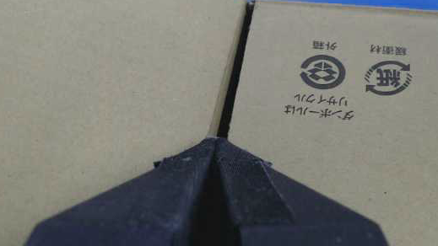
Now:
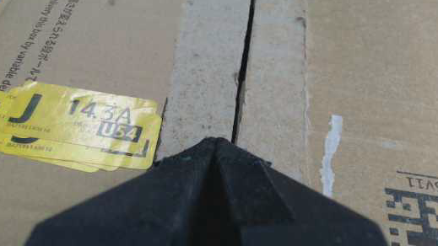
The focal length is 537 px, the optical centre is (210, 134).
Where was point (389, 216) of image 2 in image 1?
out of view
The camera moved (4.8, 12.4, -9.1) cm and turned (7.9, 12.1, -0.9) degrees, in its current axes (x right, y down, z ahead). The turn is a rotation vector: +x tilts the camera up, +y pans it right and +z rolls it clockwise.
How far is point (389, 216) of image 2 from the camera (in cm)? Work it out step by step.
In image 1: out of view, so can't triangulate
Depth by eye ≈ 18.5 cm
